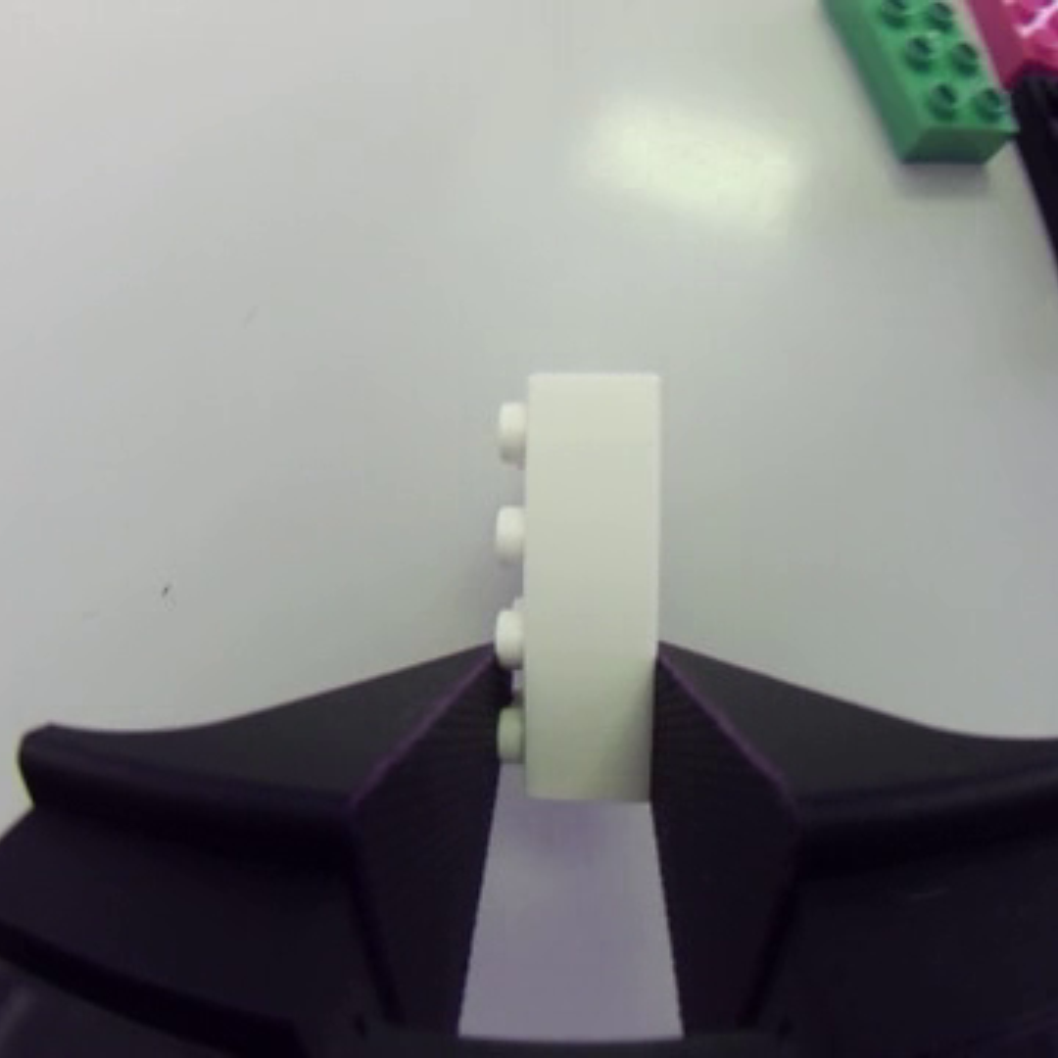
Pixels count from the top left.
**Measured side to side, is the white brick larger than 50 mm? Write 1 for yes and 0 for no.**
0

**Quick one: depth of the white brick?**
It's about 107 mm away.

